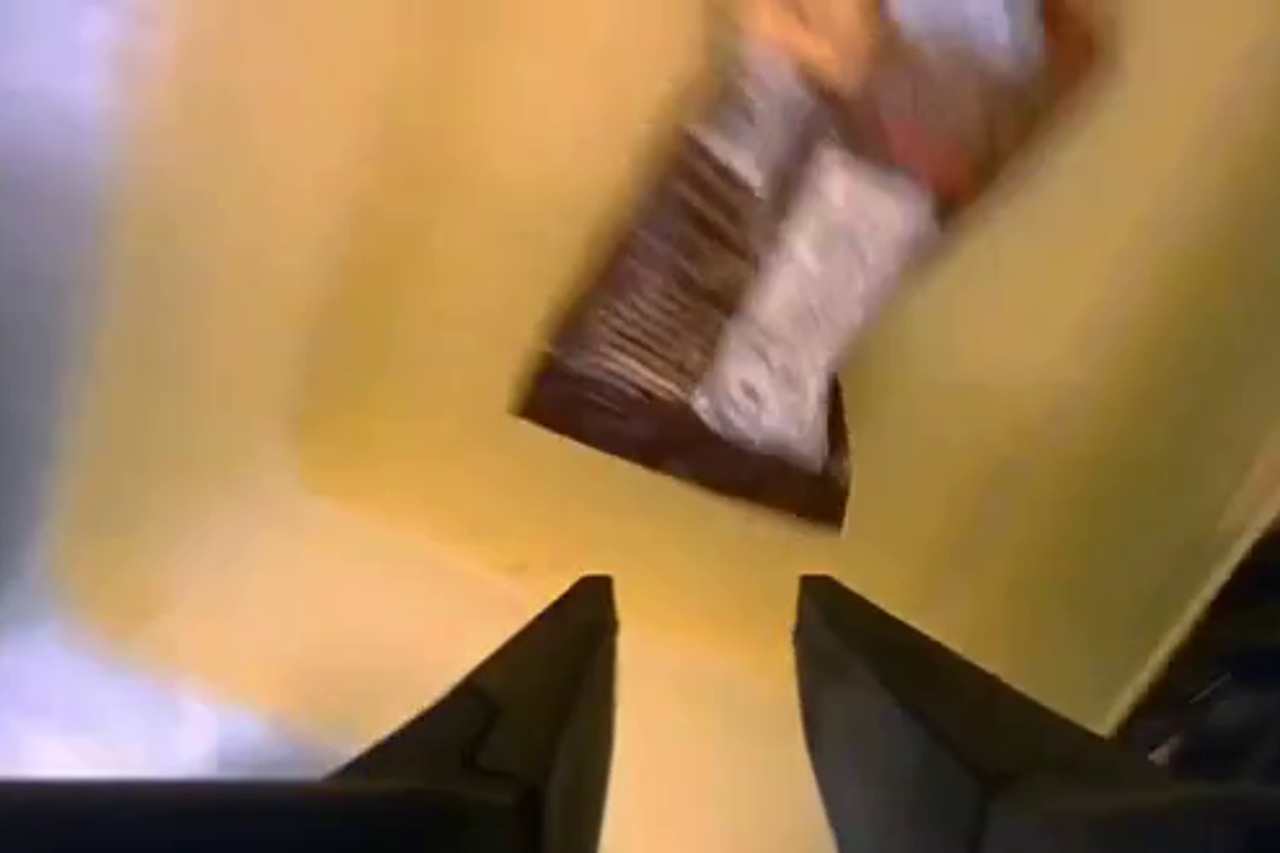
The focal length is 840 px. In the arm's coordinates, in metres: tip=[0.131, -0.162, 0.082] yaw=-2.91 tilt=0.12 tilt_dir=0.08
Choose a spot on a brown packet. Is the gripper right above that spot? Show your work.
Brown packet: pixel (800, 246)
Where the gripper would land: (727, 440)
Error right in the picture: about 0.014 m
Error up in the picture: about 0.042 m
Picture right, in the arm's axes = (cos(yaw), sin(yaw)) = (cos(-2.91), sin(-2.91)) = (-0.973, -0.230)
Picture up, in the arm's axes = (-sin(yaw), cos(yaw)) = (0.230, -0.973)
Move = error right * picture right + error up * picture up = 0.014 * (-0.973, -0.230) + 0.042 * (0.230, -0.973) = (-0.004, -0.044) m
Goal = tip + move = (0.131, -0.162) + (-0.004, -0.044) = (0.127, -0.206) m
Distance to move = sqrt((-0.004)^2 + (-0.044)^2) = 0.044 m
Lined up (within 0.02 m)? 0.044 >= 0.02, so no
